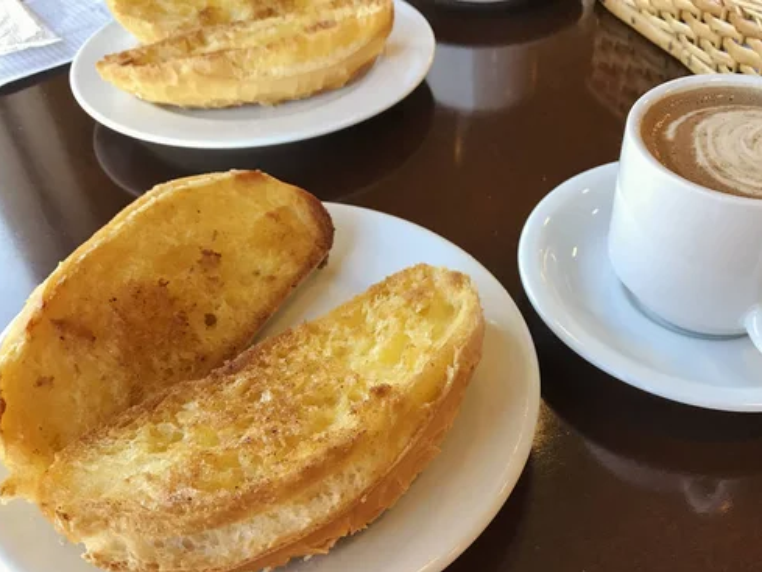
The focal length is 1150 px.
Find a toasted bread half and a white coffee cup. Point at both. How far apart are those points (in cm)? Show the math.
Toasted bread half: at (275, 440), depth ≈ 34.4 cm
White coffee cup: at (733, 240), depth ≈ 36.8 cm
Offset across the image ≈ 15.6 cm
Depth offset = 36.8 - 34.4 = 2.4 cm
Straight-line distance = √(offset across the image² + depth offset²) = √(15.6² + 2.4²) = 15.8 cm
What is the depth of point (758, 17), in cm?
49.5
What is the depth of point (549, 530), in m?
0.364
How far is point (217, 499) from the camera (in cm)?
32.3
